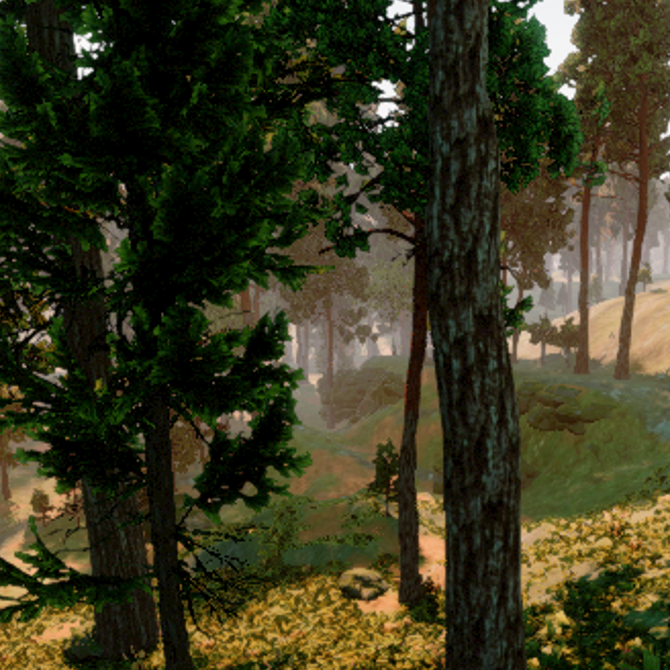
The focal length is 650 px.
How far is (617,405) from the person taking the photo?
145 feet

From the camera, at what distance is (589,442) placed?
43163mm

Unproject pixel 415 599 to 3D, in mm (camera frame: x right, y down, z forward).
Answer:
(2579, 8470, 19685)

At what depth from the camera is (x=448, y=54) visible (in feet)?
24.9

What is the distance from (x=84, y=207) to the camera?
10.5 meters

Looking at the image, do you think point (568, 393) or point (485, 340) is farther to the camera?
point (568, 393)

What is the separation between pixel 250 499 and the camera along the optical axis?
9506 millimetres

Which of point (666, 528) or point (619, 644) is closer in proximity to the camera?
point (619, 644)

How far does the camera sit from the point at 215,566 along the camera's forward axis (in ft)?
97.2

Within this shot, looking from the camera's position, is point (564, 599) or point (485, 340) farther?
point (564, 599)

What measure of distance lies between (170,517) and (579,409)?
4055cm

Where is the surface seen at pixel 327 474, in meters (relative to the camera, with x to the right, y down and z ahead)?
(-0.48, 11.00, 49.57)

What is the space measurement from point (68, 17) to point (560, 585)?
14846 millimetres

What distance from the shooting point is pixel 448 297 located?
24.0 ft

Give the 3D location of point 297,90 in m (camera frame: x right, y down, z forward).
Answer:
(-1.00, -6.86, 20.37)

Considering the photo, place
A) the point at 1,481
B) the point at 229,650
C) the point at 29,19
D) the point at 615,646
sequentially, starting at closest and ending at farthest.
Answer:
1. the point at 615,646
2. the point at 229,650
3. the point at 29,19
4. the point at 1,481

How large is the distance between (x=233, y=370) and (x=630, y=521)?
52.5 feet

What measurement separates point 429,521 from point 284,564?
345 inches

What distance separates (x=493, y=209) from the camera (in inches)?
291

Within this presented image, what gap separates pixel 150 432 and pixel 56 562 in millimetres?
2038

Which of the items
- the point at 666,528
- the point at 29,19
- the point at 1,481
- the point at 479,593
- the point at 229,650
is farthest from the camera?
the point at 1,481

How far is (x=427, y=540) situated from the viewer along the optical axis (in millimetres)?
28482

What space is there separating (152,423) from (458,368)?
157 inches
